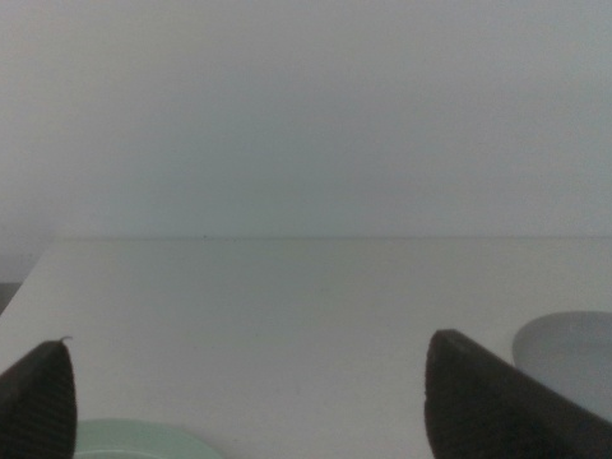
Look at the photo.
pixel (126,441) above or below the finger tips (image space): below
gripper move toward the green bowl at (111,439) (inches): 3.2 left, 7.3 down, 7.8 forward
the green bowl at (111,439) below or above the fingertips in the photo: below
